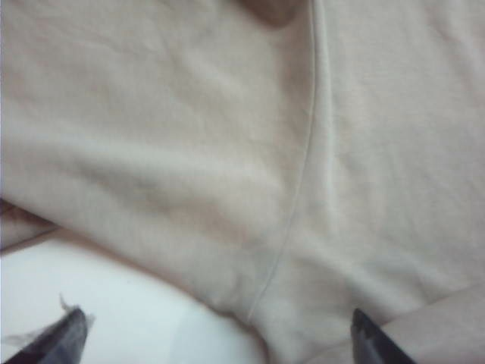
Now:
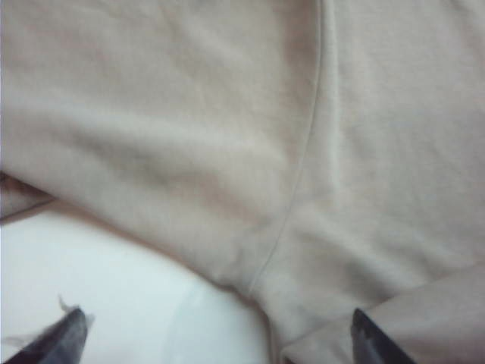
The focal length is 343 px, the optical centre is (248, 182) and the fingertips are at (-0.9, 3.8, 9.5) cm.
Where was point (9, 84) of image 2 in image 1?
[17, 117]
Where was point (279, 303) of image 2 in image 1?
[278, 329]
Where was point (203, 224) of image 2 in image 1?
[203, 250]
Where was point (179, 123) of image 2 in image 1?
[180, 152]
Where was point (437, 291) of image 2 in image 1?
[432, 315]
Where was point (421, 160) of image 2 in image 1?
[414, 184]
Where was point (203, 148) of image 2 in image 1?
[203, 176]
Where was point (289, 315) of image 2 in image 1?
[288, 340]
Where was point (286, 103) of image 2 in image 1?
[283, 132]
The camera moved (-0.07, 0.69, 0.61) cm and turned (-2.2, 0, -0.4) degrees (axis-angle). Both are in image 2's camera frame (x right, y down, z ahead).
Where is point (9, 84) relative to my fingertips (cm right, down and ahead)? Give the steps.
Match in image 1: (17, 117)
Lens distortion: small
Corrected for the turn = (17, 117) rotated by (2.2, 0, 0.4) degrees = (16, 102)
Parallax in y = 102 - 84 = 18 px
Pixels from centre = 102 - 182 = -80 px
Depth = (focal length * move down - pixels from centre * move ahead) / parallax = (343 * 0.69 - (-80) * 0.61) / 18 = (236.67 - (-48.8)) / 18 = 285.47 / 18 = 15.9 cm
Right of the camera = (x - centre x) * depth / focal length = (9 - 248) * 15.9 / 343 = -11.1 cm
Down from the camera = (y - centre y) * depth / focal length = (84 - 182) * 15.9 / 343 = -4.5 cm
Offset = (right, down, depth) - fingertips = (-11.1, -4.5, 15.9) - (-0.9, 3.8, 9.5) = (-10.2, -8.3, 6.4) cm
Between the fingers? no
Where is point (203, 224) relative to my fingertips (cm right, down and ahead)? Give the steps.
Match in image 1: (203, 250)
Lens distortion: small
Corrected for the turn = (203, 250) rotated by (2.2, 0, 0.4) degrees = (203, 236)
Parallax in y = 236 - 224 = 12 px
Pixels from centre = 236 - 182 = 54 px
Depth = (focal length * move down - pixels from centre * move ahead) / parallax = (343 * 0.69 - 54 * 0.61) / 12 = (236.67 - 32.94) / 12 = 203.73 / 12 = 17.0 cm
Right of the camera = (x - centre x) * depth / focal length = (203 - 248) * 17.0 / 343 = -2.2 cm
Down from the camera = (y - centre y) * depth / focal length = (224 - 182) * 17.0 / 343 = 2.1 cm
Offset = (right, down, depth) - fingertips = (-2.2, 2.1, 17.0) - (-0.9, 3.8, 9.5) = (-1.3, -1.7, 7.5) cm
Between the fingers? no
